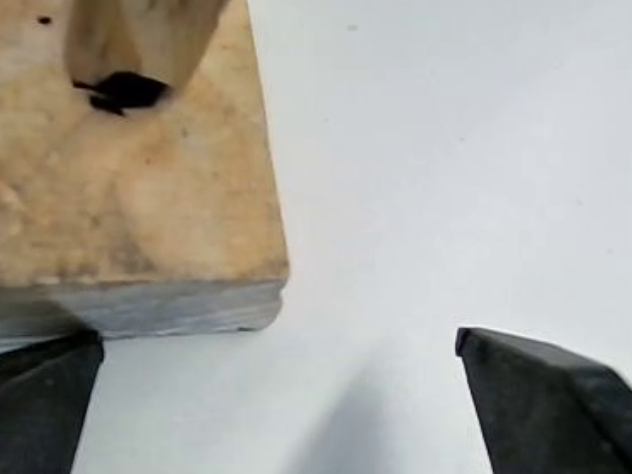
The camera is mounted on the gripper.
[request] Compute the depth of pixel (145, 272) in camera coordinates.
A. 4.5 cm
B. 7.7 cm
C. 13.1 cm
D. 22.3 cm
[reply] B
[request] Would pixel (82, 294) be more than 10 cm from the camera in this shot?
A. No
B. Yes
[reply] A
[request] Which object has the greater depth, pixel (170, 344) or pixel (163, 259)?
A. pixel (170, 344)
B. pixel (163, 259)
[reply] A
[request] How long would a straight line from pixel (192, 172) to pixel (9, 381) be?
A. 4.1 cm
B. 2.4 cm
C. 1.4 cm
D. 0.8 cm
[reply] A
[request] Is pixel (496, 471) out past 4 cm from the camera?
A. Yes
B. No
[reply] A
[request] Find the depth of pixel (9, 381).
A. 3.7 cm
B. 2.2 cm
C. 6.3 cm
[reply] C
[request] So how far is pixel (145, 272) from pixel (82, 294)?
[reply] 1.0 cm
[request] What's the 3D distance pixel (496, 471) to pixel (163, 259)?
A. 6.4 cm
B. 25.4 cm
C. 10.1 cm
D. 16.0 cm
[reply] A
